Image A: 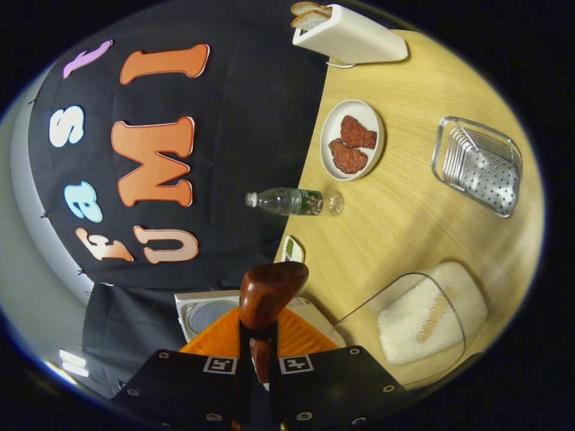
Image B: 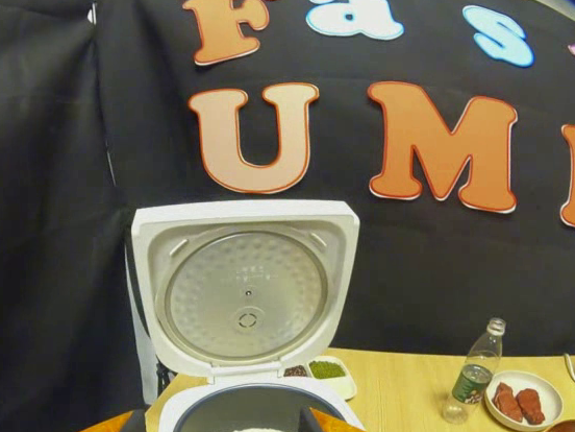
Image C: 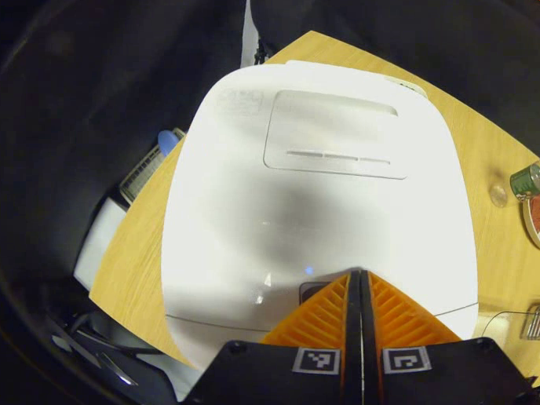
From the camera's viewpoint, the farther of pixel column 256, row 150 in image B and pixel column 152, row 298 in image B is pixel column 256, row 150 in image B.
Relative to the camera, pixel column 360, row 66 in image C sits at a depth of 46.4cm.
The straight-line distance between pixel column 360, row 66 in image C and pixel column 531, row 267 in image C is 64.6cm.
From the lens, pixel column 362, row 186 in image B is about 73.2cm away.
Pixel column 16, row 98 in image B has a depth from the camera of 54.9cm.
